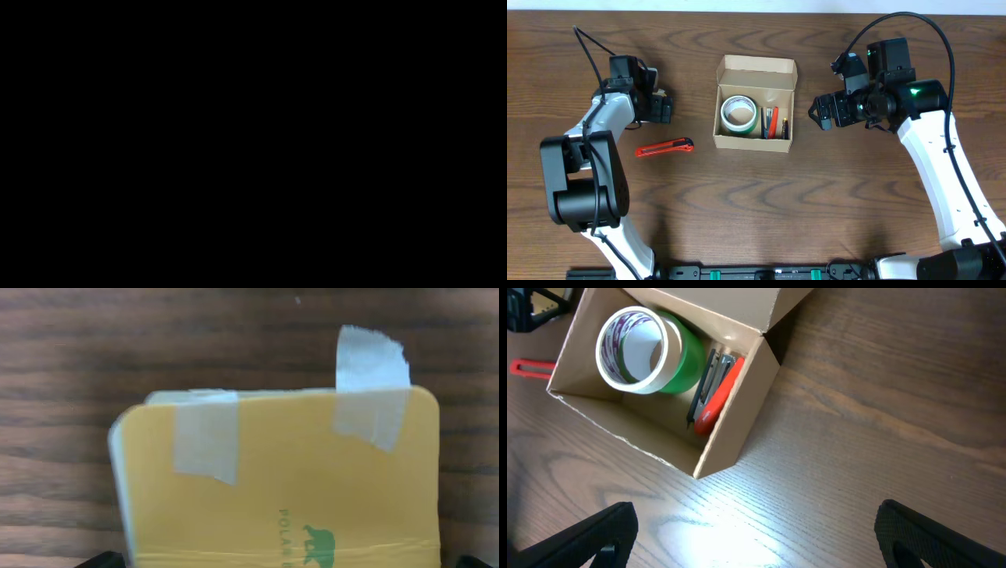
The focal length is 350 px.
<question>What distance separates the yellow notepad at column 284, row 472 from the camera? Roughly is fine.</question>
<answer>0.08 meters</answer>
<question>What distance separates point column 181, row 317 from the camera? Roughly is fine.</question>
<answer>0.11 meters</answer>
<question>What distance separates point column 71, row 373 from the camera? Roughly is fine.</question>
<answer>0.12 meters</answer>
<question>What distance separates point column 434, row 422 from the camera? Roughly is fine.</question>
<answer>0.08 meters</answer>
